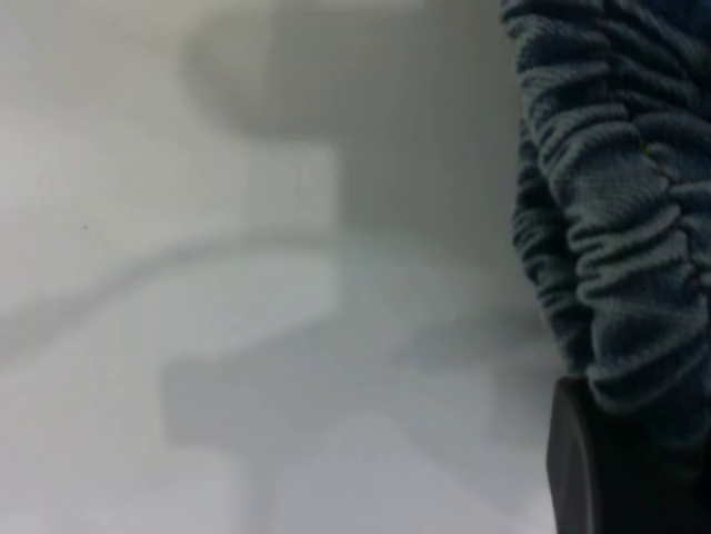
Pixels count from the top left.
| the spot at (690, 491) distance from viewpoint | 9.3cm |
| the spot at (641, 470) distance to camera | 9.6cm |
| additional distance the spot at (6, 227) beyond the spot at (630, 511) | 15.8cm |
| depth diff the spot at (7, 189) - the spot at (637, 447) | 14.2cm |
